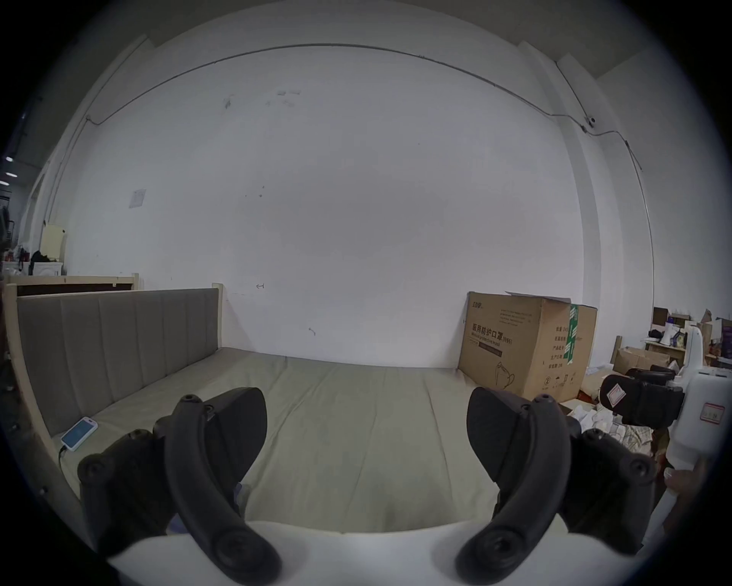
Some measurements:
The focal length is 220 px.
Q1. Where along the depth axis is the surface at <389, 115>, counting from the camera, in millimetres?
A1. 1174 mm

Q2. Where along the depth axis is the surface at <283, 264>, counting from the camera, in millimetres?
A2. 1168 mm

Q3. Where along the depth axis is the surface at <352, 190>, counting from the camera, in millimetres?
A3. 1182 mm

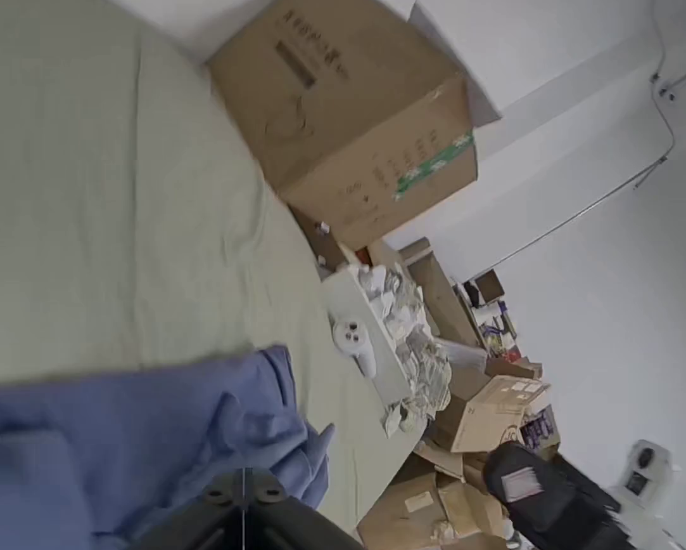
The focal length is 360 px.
Q4. Where along the depth axis is the surface at <2, 449>, counting from the camera, in millimetres?
A4. 100 mm

Q5. Where along the depth axis is the surface at <124, 169>, counting from the camera, in millimetres?
A5. 325 mm

Q6. Where along the depth axis is the surface at <443, 321>, counting from the camera, in millimetres?
A6. 1732 mm

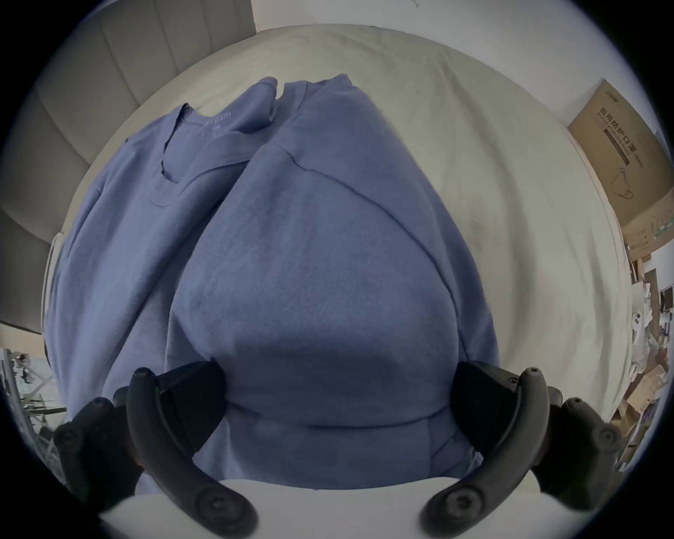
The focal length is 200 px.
Q7. Where along the depth axis is the surface at <233, 404>, counting from the camera, in millimetres?
A7. 70 mm

Q8. Where along the depth axis is the surface at <261, 338>, counting from the camera, in millimetres?
A8. 69 mm

Q9. Where along the depth axis is the surface at <304, 357>, counting from the camera, in millimetres?
A9. 68 mm

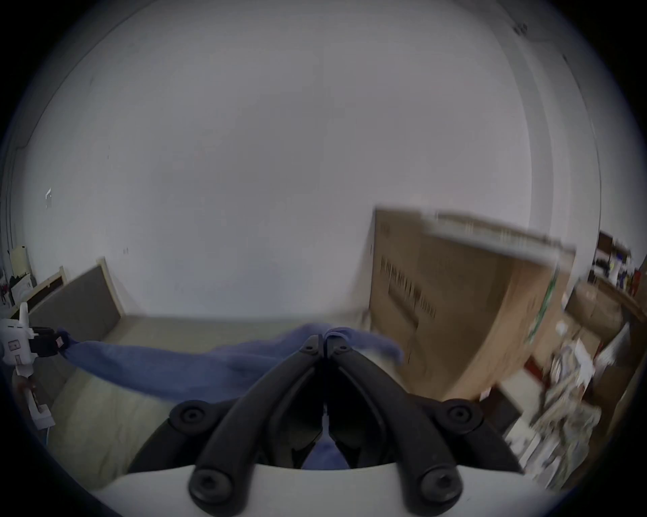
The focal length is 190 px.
Q10. Where along the depth axis is the surface at <457, 382>, counting from the camera, in millimetres?
A10. 289 mm

Q11. Where along the depth axis is the surface at <232, 340>, counting from the camera, in millimetres?
A11. 678 mm

Q12. Where along the depth axis is the surface at <352, 178>, counting from the camera, in millimetres?
A12. 698 mm

